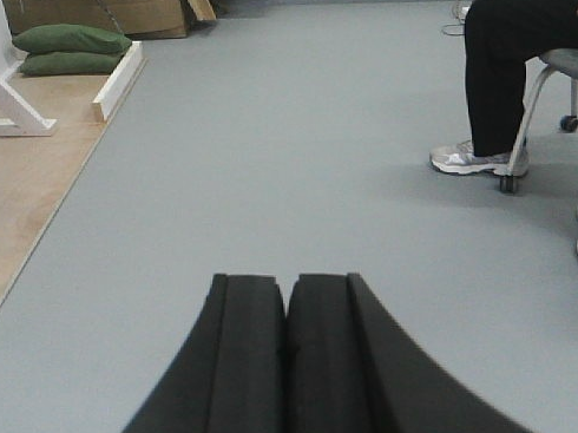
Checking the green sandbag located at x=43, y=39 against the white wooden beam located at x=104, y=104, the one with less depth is the white wooden beam.
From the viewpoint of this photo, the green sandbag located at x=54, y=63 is 251.8 cm away.
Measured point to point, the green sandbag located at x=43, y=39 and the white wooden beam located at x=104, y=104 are 57.7 cm apart.
